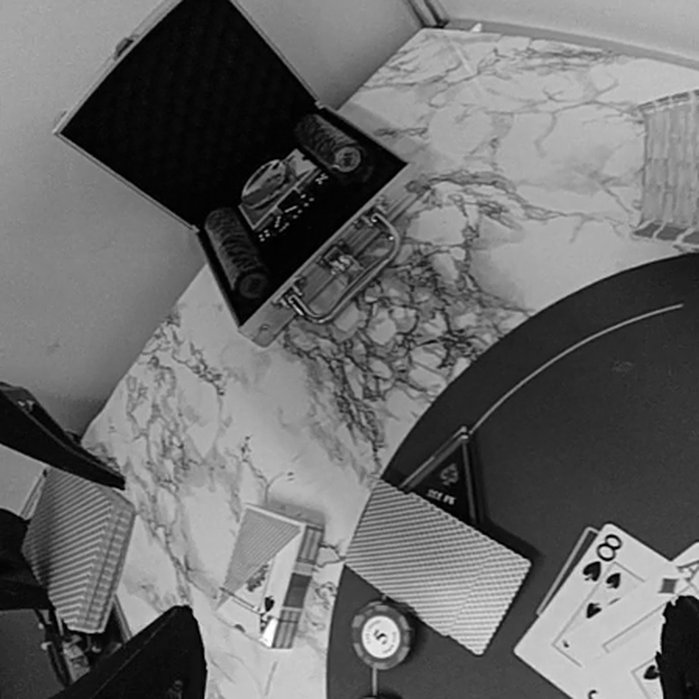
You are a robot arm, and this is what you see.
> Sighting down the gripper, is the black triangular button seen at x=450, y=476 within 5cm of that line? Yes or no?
No.
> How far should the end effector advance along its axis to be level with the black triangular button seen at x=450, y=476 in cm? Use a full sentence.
In the gripper's forward direction, the gap from the tips to the black triangular button seen at x=450, y=476 measures 20.0cm.
